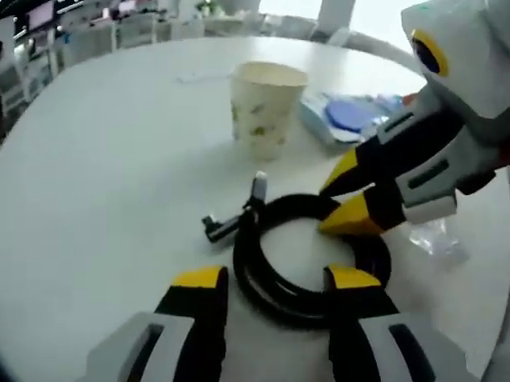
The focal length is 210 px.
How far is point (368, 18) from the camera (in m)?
1.927
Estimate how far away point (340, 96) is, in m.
0.342
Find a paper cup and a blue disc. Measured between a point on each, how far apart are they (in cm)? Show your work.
Paper cup: at (267, 89), depth ≈ 14.7 cm
Blue disc: at (344, 114), depth ≈ 28.5 cm
Gap across the image ≈ 10.9 cm
Depth gap = 28.5 - 14.7 = 13.8 cm
Total distance = √(gap across the image² + depth gap²) = √(10.9² + 13.8²) = 17.6 cm
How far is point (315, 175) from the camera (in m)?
0.201
